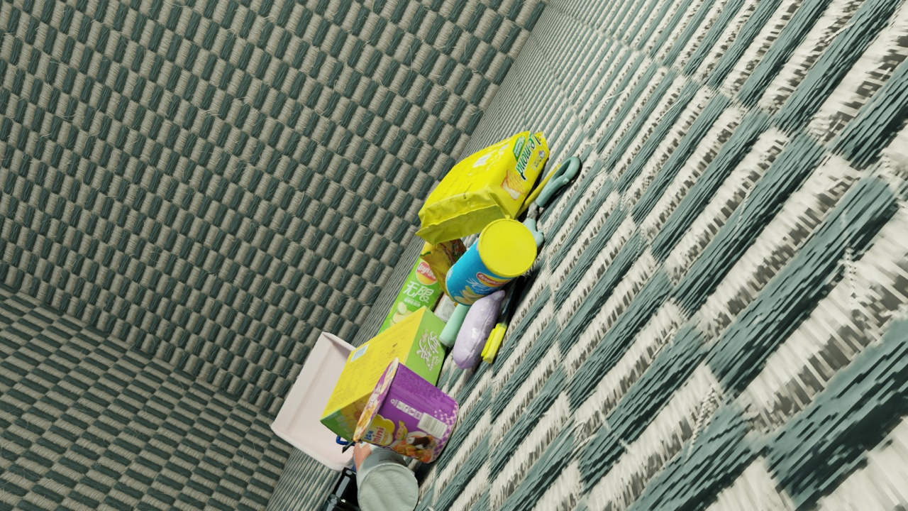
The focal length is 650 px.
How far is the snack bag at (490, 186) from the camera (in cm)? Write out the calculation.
Edge pixels: (418, 214), (548, 156)
Physical span parallel to the image plane ≈ 22.8 cm
Span in the image = √((548 - 418)² + (214 - 156)²) = 142 px
Depth = focal length × physical span / span in the image = 650 × 22.8 / 142 = 104.4 cm
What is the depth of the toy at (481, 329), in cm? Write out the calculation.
Edge pixels: (496, 291), (462, 368)
Physical span parallel to the image plane ≈ 10.9 cm
Span in the image = √((496 - 462)² + (368 - 291)²) = 84 px
Depth = focal length × physical span / span in the image = 650 × 10.9 / 84 = 84.3 cm
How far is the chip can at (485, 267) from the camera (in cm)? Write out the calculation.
Edge pixels: (453, 301), (527, 227)
Physical span parallel to the image plane ≈ 13.8 cm
Span in the image = √((527 - 453)² + (301 - 227)²) = 105 px
Depth = focal length × physical span / span in the image = 650 × 13.8 / 105 = 85.4 cm
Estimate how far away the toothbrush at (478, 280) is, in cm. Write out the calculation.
Edge pixels: (439, 339), (536, 244)
Physical span parallel to the image plane ≈ 20.7 cm
Span in the image = √((536 - 439)² + (339 - 244)²) = 136 px
Depth = focal length × physical span / span in the image = 650 × 20.7 / 136 = 98.9 cm
